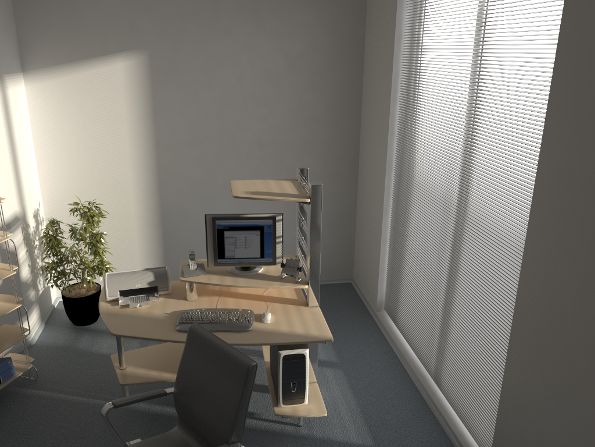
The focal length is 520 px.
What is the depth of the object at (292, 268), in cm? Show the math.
Edges: (288, 258), (284, 277)
Actual size ~ 13.2 cm
Apparent size = sqrt((288 - 284)**2 + (277 - 258)**2) = 19 px
Distance from the camera = focal length * actual size / apparent size = 520 * 13.2 / 19 = 361.3 cm
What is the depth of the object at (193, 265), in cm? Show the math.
Edges: (191, 250), (191, 276)
Actual size ~ 18.0 cm
Apparent size = 276 - 250 = 26 px
Distance from the camera = focal length * actual size / apparent size = 520 * 18.0 / 26 = 360.0 cm
